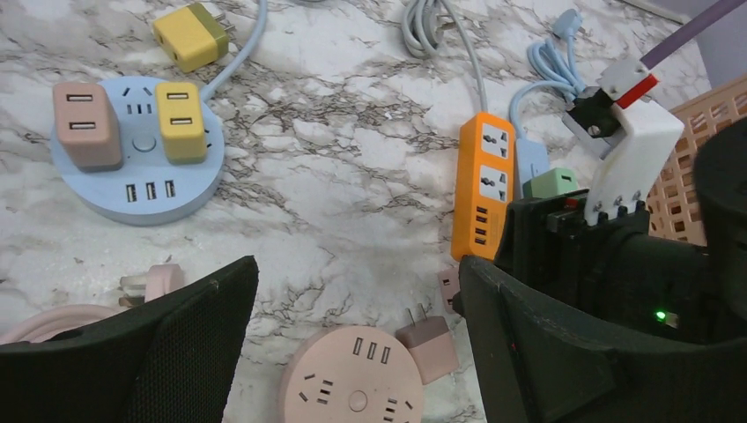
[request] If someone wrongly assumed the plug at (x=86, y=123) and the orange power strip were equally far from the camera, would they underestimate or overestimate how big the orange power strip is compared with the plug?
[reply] underestimate
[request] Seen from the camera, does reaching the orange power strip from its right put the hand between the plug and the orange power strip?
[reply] no
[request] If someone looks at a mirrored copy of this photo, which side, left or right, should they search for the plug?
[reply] right
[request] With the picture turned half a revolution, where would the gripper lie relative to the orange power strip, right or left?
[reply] right
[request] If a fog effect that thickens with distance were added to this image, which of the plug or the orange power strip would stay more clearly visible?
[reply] the plug
